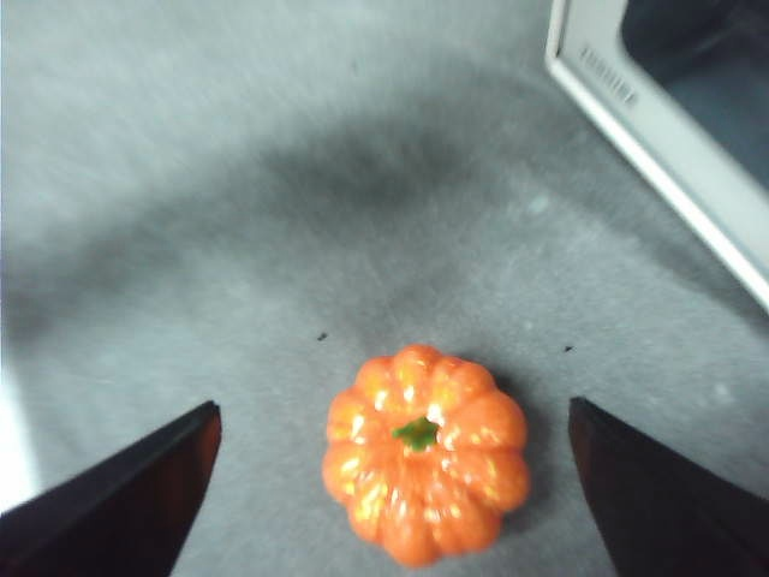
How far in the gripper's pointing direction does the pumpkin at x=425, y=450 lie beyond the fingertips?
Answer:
~63 mm
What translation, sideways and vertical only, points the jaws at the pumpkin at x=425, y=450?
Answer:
11 mm to the right, 58 mm down
